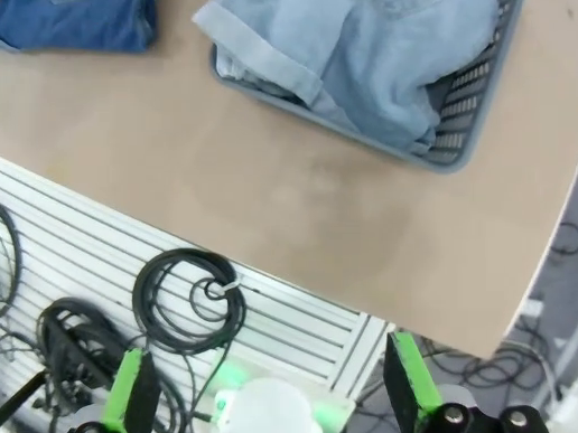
Query: If you measured straight from pixel (156, 93) to pixel (250, 123) with a ruler, what would you get?
Result: approximately 11.8 centimetres
Query: Which is nearest the camera out of pixel (371, 253) and pixel (40, 196)?
Result: pixel (371, 253)
Query: Give me the range from the camera to pixel (30, 58).
Result: approximately 44.7 centimetres
Query: depth of pixel (407, 413)
Result: approximately 10.4 centimetres
Query: Is the camera closer to pixel (9, 172) than to pixel (250, 123)?
Result: no
Query: Guess how far pixel (156, 93) is from the lens.
Result: approximately 43.9 centimetres
Query: dist pixel (40, 196) to pixel (30, 58)?
Result: approximately 26.1 centimetres
